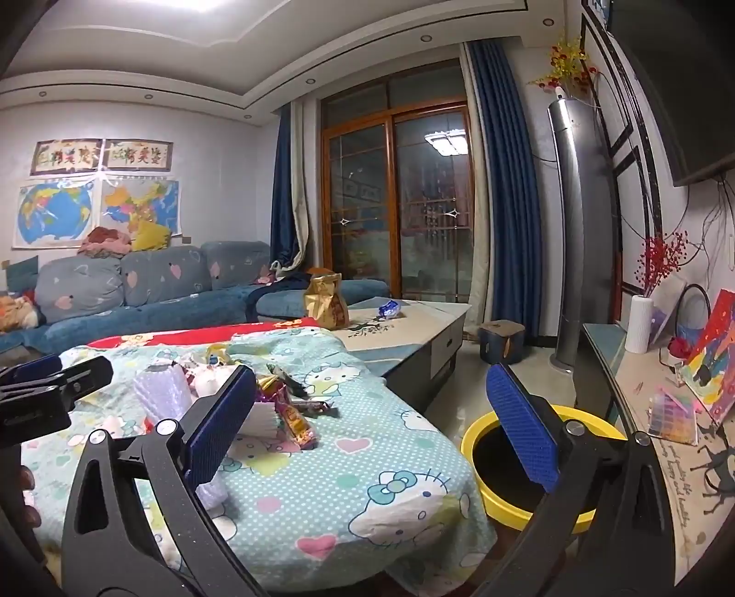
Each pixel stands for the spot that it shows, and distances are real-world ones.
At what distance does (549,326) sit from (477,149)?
4.791ft

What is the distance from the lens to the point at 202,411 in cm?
7.2

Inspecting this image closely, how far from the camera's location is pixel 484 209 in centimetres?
190.4

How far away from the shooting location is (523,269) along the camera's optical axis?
180.8 cm

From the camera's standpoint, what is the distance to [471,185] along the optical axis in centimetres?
227.2

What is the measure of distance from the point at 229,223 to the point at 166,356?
10.232 feet

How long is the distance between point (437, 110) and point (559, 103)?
124.8 cm

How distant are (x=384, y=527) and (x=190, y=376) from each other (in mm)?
252

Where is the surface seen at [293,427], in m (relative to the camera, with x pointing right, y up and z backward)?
(-0.084, -0.153, -0.289)

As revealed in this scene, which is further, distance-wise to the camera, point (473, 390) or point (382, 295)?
point (382, 295)

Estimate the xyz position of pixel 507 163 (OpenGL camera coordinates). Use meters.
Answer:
(1.021, 0.946, -1.737)

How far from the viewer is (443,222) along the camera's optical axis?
8.087ft

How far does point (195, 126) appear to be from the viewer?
2522mm

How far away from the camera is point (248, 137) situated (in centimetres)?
320.7

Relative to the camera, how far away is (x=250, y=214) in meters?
3.388

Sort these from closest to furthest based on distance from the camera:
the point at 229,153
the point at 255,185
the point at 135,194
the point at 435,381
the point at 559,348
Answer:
the point at 435,381, the point at 559,348, the point at 135,194, the point at 229,153, the point at 255,185

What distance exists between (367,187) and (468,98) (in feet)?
4.458

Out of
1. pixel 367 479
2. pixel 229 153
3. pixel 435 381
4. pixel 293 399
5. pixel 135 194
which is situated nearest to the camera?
pixel 367 479

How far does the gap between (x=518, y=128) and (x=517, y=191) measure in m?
0.518

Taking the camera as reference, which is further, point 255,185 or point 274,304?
point 255,185

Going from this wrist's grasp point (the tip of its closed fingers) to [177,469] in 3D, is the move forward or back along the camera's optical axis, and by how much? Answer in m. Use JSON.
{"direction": "back", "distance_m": 0.082}

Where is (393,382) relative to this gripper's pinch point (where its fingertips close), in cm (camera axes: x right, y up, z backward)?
(8.2, -24.9, -73.7)

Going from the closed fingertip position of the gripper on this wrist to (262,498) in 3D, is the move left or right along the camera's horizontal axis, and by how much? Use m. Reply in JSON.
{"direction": "left", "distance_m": 0.093}

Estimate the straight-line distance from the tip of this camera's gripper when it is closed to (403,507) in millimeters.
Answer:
163

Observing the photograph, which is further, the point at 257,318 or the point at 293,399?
the point at 257,318

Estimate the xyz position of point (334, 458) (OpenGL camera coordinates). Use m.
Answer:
(-0.034, -0.169, -0.253)

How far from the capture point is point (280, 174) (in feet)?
9.389
